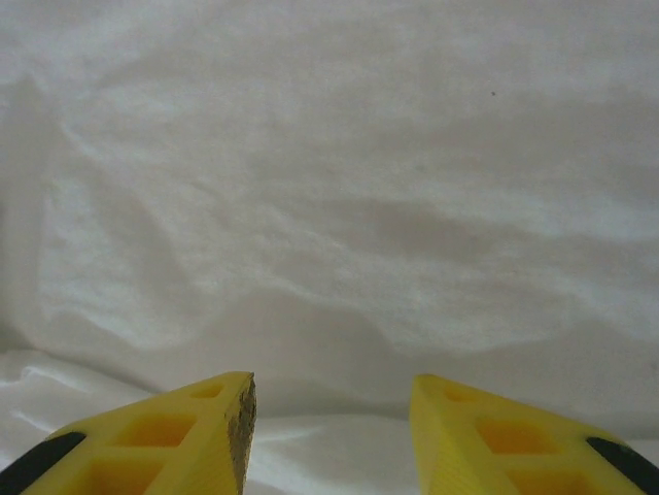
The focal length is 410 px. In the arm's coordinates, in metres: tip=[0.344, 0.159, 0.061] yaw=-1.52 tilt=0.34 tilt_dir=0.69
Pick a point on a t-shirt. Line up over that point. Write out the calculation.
T-shirt: pixel (340, 186)
Where the gripper would land: (360, 323)
Gap right in the picture ≈ -0.007 m
Gap up in the picture ≈ 0.045 m
Picture right, in the arm's axes = (cos(yaw), sin(yaw)) = (cos(-1.52), sin(-1.52)) = (0.051, -0.999)
Picture up, in the arm's axes = (-sin(yaw), cos(yaw)) = (0.999, 0.051)
Move = gap right × picture right + gap up × picture up = -0.007 × (0.051, -0.999) + 0.045 × (0.999, 0.051) = (0.045, 0.009) m
Target = tip + move = (0.344, 0.159) + (0.045, 0.009) = (0.389, 0.168) m
Length of the move = √(0.045² + 0.009²) = 0.046 m
Already lined up (within 0.02 m)? 0.046 ≥ 0.02, so no
